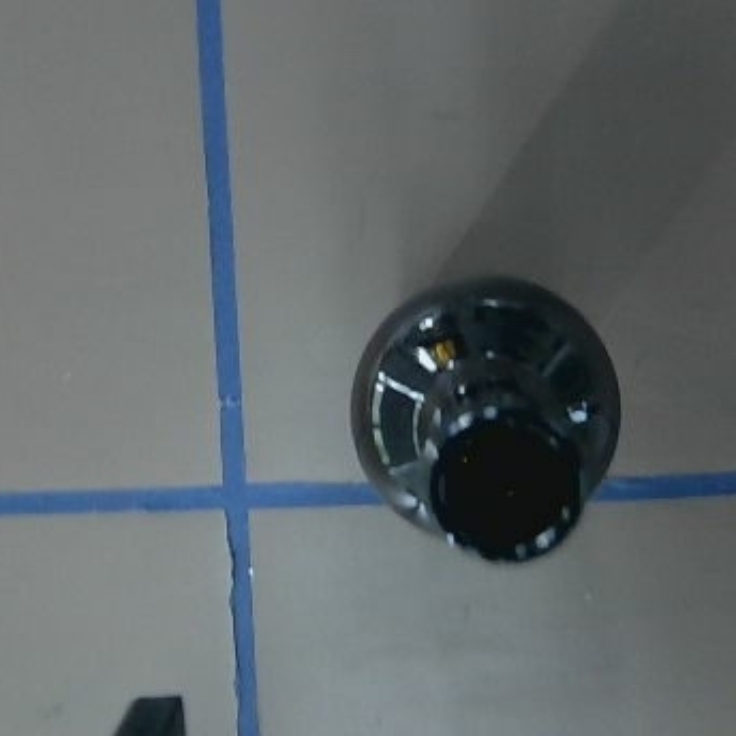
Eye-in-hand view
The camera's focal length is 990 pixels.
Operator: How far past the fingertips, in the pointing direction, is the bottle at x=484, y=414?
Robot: Roughly 5.8 centimeters.
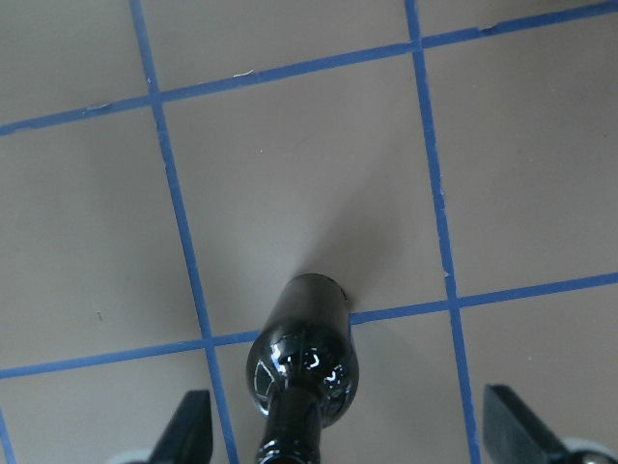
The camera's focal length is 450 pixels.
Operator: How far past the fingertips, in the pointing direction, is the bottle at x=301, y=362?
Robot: Roughly 8.7 centimeters.
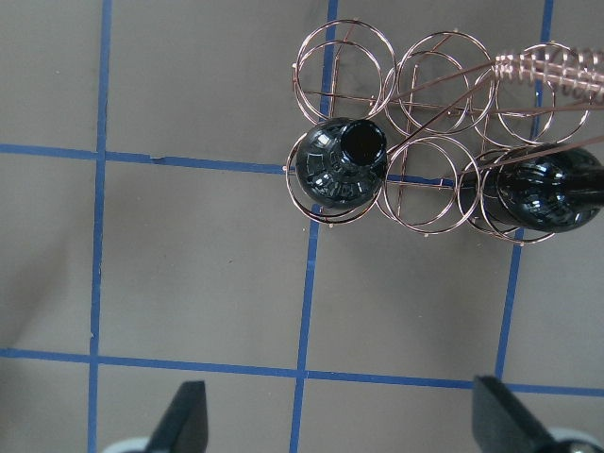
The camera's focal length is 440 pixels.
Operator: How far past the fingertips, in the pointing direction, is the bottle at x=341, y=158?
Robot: Roughly 9.2 centimeters.
